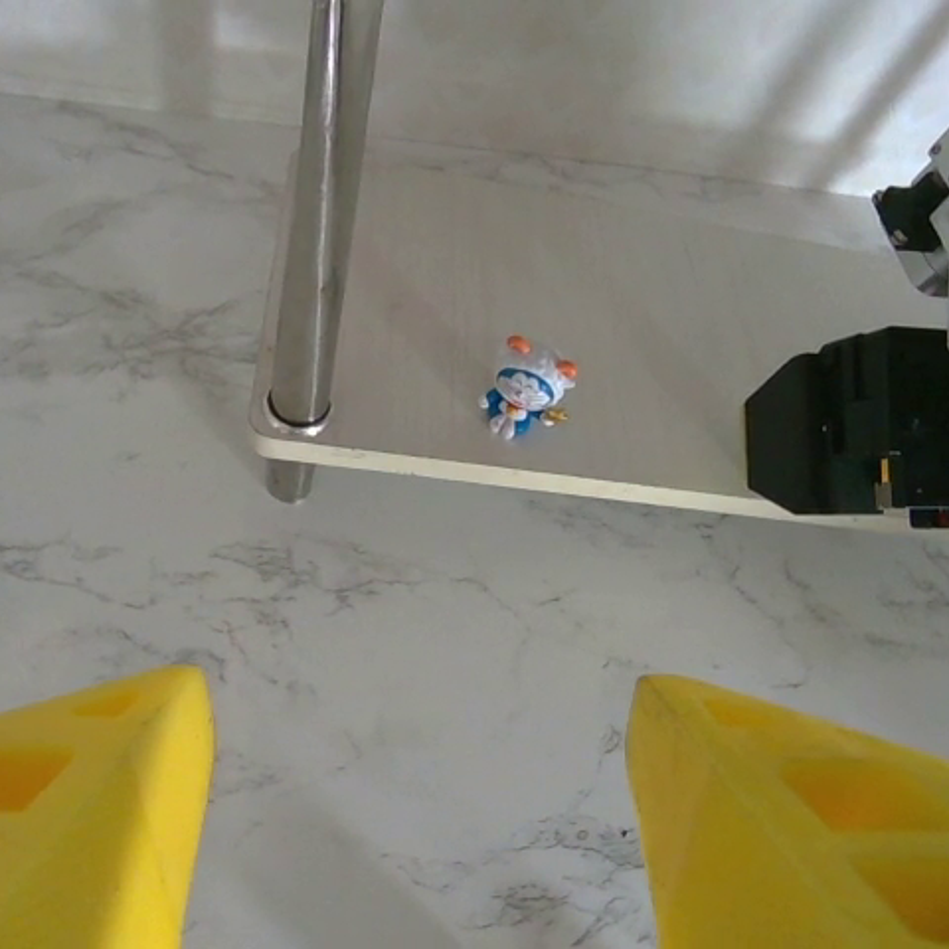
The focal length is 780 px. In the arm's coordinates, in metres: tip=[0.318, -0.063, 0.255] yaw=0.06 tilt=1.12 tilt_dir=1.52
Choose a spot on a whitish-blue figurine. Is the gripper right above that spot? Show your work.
Whitish-blue figurine: pixel (530, 384)
Going straight down, the gripper lands at: (286, 894)
Offset right in the image ≈ 0.075 m
Offset up in the image ≈ 0.182 m
Image right, in the arm's axes = (cos(yaw), sin(yaw)) = (cos(0.06), sin(0.06)) = (0.998, 0.060)
Image up, in the arm's axes = (-sin(yaw), cos(yaw)) = (-0.060, 0.998)
Move = offset right × image right + offset up × image up = 0.075 × (0.998, 0.060) + 0.182 × (-0.060, 0.998) = (0.064, 0.186) m
Goal = tip + move = (0.318, -0.063) + (0.064, 0.186) = (0.382, 0.123) m
Length of the move = √(0.064² + 0.186²) = 0.197 m
Lined up (within 0.02 m)? 0.197 ≥ 0.02, so no
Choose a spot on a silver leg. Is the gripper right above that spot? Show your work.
Silver leg: pixel (337, 74)
Going straight down, the gripper lands at: (286, 894)
Offset right in the image ≈ -0.021 m (measured in the arm's xy plane; from this camera angle, the point appears right of the landing spot)
Offset up in the image ≈ 0.169 m
Image right, in the arm's axes = (cos(yaw), sin(yaw)) = (cos(0.06), sin(0.06)) = (0.998, 0.060)
Image up, in the arm's axes = (-sin(yaw), cos(yaw)) = (-0.060, 0.998)
Move = offset right × image right + offset up × image up = -0.021 × (0.998, 0.060) + 0.169 × (-0.060, 0.998) = (-0.031, 0.167) m
Goal = tip + move = (0.318, -0.063) + (-0.031, 0.167) = (0.287, 0.104) m
Length of the move = √((-0.031)² + 0.167²) = 0.170 m
Lined up (within 0.02 m)? 0.170 ≥ 0.02, so no
